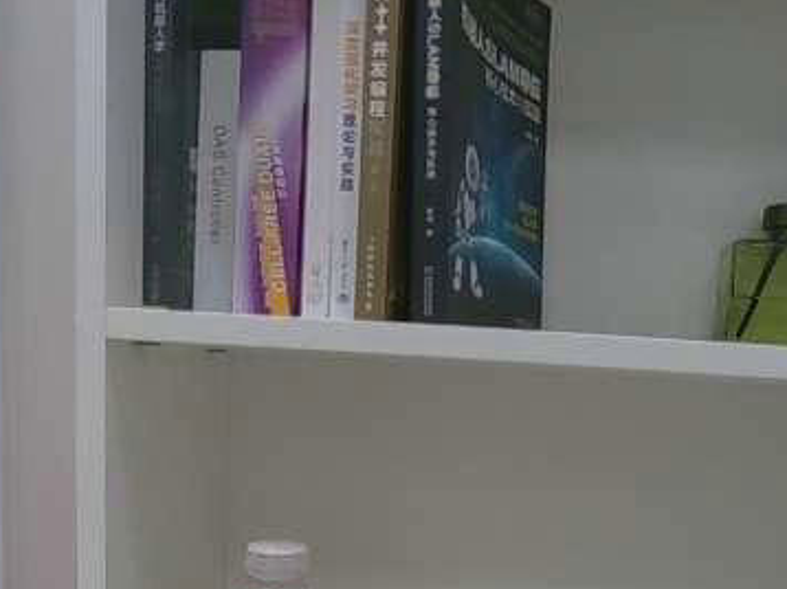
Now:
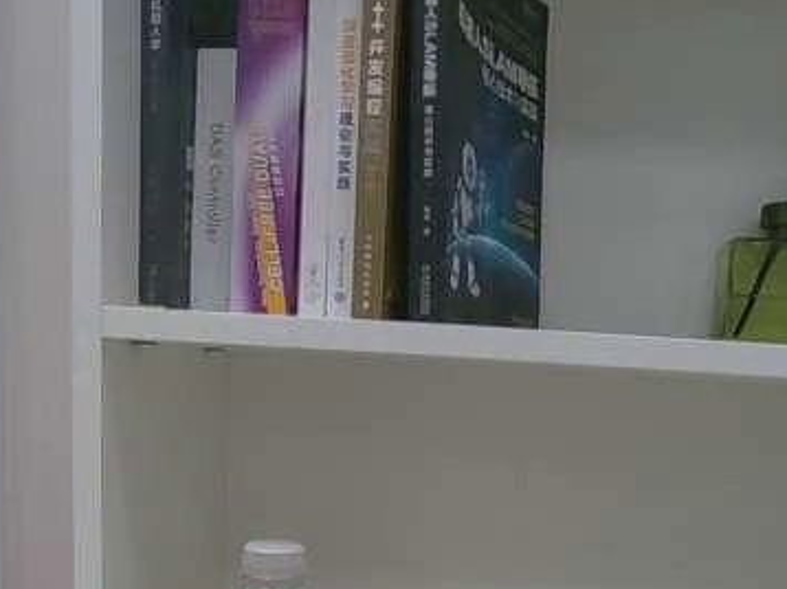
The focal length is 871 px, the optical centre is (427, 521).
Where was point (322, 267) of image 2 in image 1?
[325, 268]
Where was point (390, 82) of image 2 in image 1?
[393, 84]
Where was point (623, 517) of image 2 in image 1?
[624, 518]
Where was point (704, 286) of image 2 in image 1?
[706, 288]
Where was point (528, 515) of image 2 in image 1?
[530, 516]
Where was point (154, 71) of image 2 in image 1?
[158, 72]
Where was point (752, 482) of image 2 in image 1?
[754, 483]
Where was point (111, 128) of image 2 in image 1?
[114, 129]
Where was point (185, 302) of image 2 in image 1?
[189, 303]
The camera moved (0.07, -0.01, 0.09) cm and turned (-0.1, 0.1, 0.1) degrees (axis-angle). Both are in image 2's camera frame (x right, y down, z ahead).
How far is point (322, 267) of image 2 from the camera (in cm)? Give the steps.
Same point in image 1: (325, 268)
Lens distortion: small
With the camera's turn undone = (325, 268) rotated by (0.1, -0.1, -0.1) degrees = (323, 266)
Parallax in x = 323 - 322 = 1 px, too small to triangulate
Depth ~ 52.4 cm
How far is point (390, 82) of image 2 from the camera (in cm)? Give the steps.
Same point in image 1: (393, 84)
Lens distortion: small
With the camera's turn undone = (393, 84) rotated by (0.1, -0.1, -0.1) degrees = (391, 82)
Parallax in x = 391 - 390 = 1 px, too small to triangulate
Depth ~ 48.4 cm
